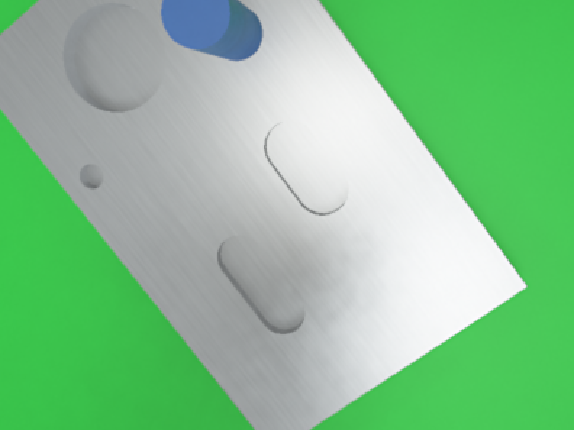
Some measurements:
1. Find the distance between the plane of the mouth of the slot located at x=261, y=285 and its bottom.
about 0.7 centimeters
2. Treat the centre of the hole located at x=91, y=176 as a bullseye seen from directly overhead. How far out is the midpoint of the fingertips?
about 10.2 centimeters
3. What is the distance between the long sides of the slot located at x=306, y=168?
about 2.1 centimeters
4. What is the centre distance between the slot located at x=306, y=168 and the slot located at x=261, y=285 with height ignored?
about 5.0 centimeters
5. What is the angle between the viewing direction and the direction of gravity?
about 11 deg
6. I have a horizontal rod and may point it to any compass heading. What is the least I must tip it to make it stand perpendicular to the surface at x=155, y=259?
about 90 deg
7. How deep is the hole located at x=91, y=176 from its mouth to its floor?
about 0.7 centimeters
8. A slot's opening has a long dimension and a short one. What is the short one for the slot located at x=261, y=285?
about 1.8 centimeters
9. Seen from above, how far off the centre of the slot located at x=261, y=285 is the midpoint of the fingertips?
about 2.6 centimeters
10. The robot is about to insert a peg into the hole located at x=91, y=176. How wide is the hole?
about 1.0 centimeters
